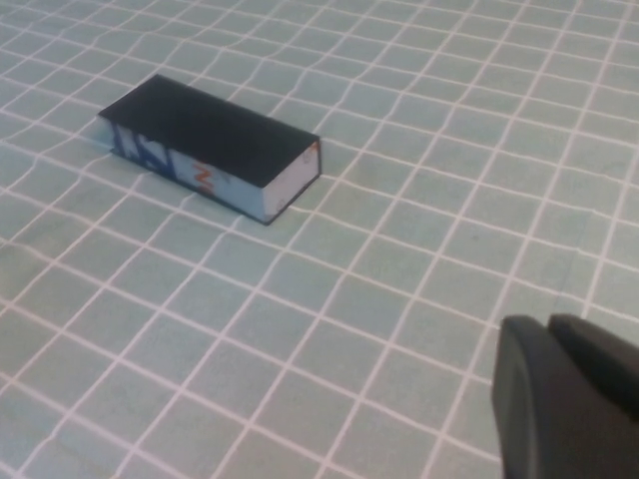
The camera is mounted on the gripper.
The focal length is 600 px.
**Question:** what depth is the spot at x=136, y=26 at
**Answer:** 28.9 in

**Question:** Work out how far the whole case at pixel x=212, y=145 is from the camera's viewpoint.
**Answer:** 18.5 in

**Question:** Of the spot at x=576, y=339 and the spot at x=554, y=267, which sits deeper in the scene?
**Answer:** the spot at x=554, y=267

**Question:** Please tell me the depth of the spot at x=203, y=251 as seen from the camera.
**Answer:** 17.6 in

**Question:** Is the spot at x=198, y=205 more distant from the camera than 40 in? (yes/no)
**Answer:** no

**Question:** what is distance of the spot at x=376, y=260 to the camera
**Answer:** 16.8 in

